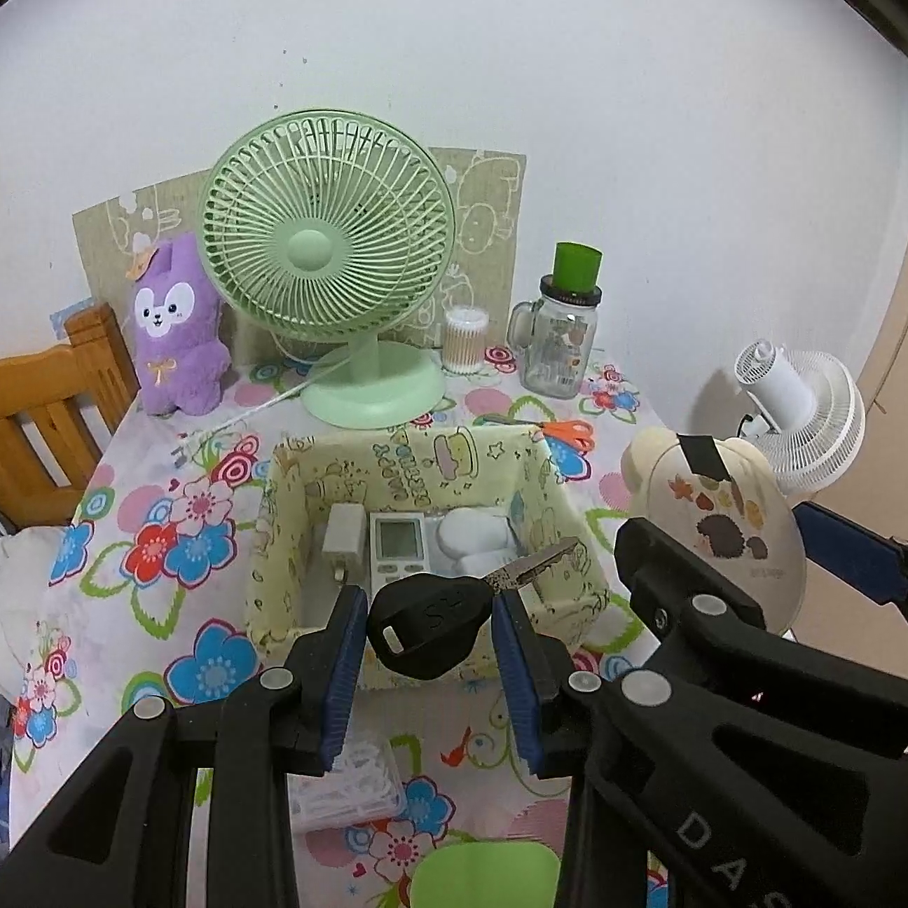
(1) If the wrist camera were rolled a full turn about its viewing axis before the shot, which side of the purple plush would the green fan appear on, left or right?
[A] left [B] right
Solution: [B]
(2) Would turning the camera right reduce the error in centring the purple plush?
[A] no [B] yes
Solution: [A]
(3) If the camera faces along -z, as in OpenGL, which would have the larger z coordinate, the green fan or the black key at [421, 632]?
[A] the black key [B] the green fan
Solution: [A]
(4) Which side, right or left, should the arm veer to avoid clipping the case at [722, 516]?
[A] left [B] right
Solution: [A]
